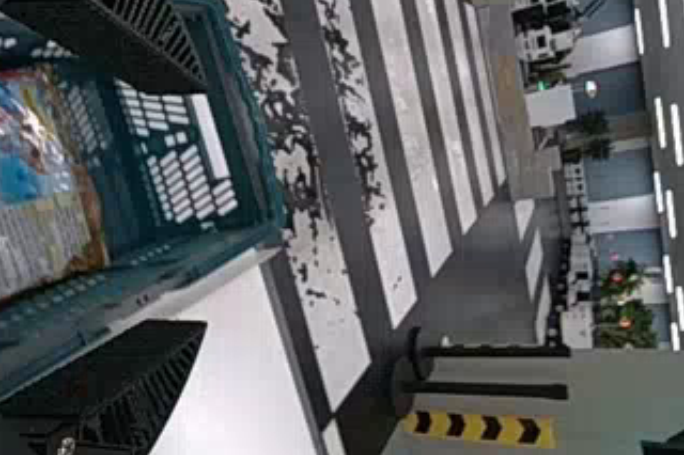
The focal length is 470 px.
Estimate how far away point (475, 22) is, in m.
5.773
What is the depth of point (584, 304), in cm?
875.1
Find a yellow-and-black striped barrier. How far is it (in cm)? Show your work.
Position in the image: (509, 430)
Opposite edges: (404, 423), (554, 434)
Size in the image = sqrt((554 - 404)^2 + (434 - 423)^2) = 150 px
Physical size: about 78.4 cm
Depth = focal length * physical size / size in the image = 470 * 78.4 / 150 = 245.7 cm
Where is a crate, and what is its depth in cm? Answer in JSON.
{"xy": [189, 189], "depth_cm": 43.4}
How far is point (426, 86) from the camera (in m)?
3.690
